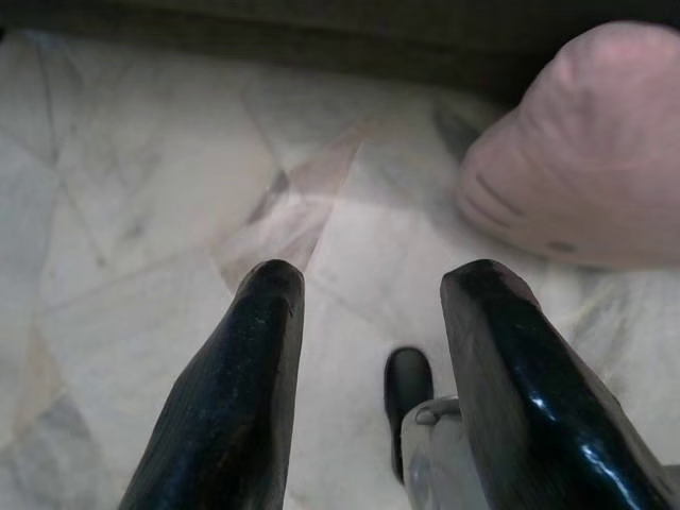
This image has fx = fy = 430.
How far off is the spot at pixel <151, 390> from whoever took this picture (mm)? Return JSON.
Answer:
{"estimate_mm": 652}
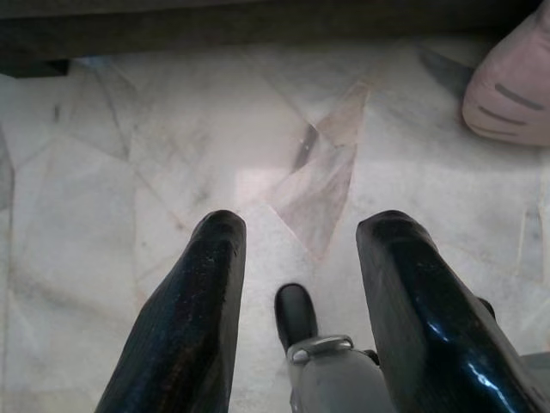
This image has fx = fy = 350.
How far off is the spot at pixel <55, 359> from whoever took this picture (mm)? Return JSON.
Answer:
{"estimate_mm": 668}
